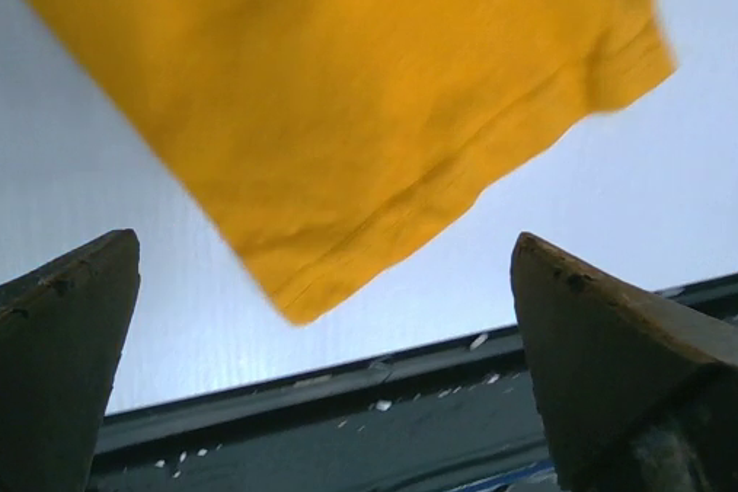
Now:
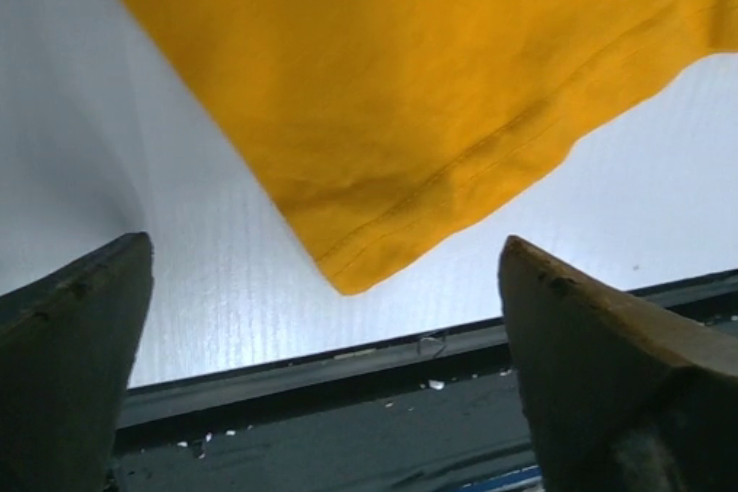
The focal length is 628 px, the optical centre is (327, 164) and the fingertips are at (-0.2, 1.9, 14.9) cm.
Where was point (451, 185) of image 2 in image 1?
[380, 229]
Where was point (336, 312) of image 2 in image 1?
[291, 341]
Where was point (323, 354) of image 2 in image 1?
[284, 380]
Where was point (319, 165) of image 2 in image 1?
[268, 216]
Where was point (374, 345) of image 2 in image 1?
[329, 371]
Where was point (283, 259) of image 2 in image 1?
[241, 297]
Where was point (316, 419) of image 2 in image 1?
[278, 440]
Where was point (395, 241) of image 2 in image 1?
[335, 278]
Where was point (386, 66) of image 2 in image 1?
[319, 135]
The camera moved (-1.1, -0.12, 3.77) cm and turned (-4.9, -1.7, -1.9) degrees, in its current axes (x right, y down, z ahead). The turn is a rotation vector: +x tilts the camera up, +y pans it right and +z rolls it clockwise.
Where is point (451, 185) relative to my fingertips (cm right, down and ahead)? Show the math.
In image 1: (380, 229)
Lens distortion: small
Without the rotation = (380, 229) rotated by (4.9, 1.7, 1.9) degrees = (397, 177)
Shift in x = 397 - 451 = -54 px
Pixels from centre = 397 - 327 = 70 px
Depth = (focal length * move right - pixels from centre * move ahead) / shift = (628 * (-1.1) - 70 * 3.77) / (-54) = (-690.8 - 263.9) / (-54) = -954.7 / (-54) = 17.7 cm
Right of the camera = (x - centre x) * depth / focal length = (451 - 327) * 17.7 / 628 = 3.5 cm
Down from the camera = (y - centre y) * depth / focal length = (185 - 164) * 17.7 / 628 = 0.6 cm
Offset = (right, down, depth) - fingertips = (3.5, 0.6, 17.7) - (-0.2, 1.9, 14.9) = (3.7, -1.3, 2.8) cm
Between the fingers? no
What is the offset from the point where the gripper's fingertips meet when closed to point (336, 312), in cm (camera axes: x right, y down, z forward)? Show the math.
In image 1: (291, 341)
Lens distortion: small
Without the rotation = (291, 341) rotated by (4.9, 1.7, 1.9) degrees = (305, 283)
Shift in x = 305 - 336 = -31 px
Pixels from centre = 305 - 327 = -22 px
Depth = (focal length * move right - pixels from centre * move ahead) / shift = (628 * (-1.1) - (-22) * 3.77) / (-31) = (-690.8 - (-82.94)) / (-31) = -607.86 / (-31) = 19.6 cm
Right of the camera = (x - centre x) * depth / focal length = (336 - 327) * 19.6 / 628 = 0.3 cm
Down from the camera = (y - centre y) * depth / focal length = (312 - 164) * 19.6 / 628 = 4.6 cm
Offset = (right, down, depth) - fingertips = (0.3, 4.6, 19.6) - (-0.2, 1.9, 14.9) = (0.5, 2.7, 4.7) cm
Between the fingers? no
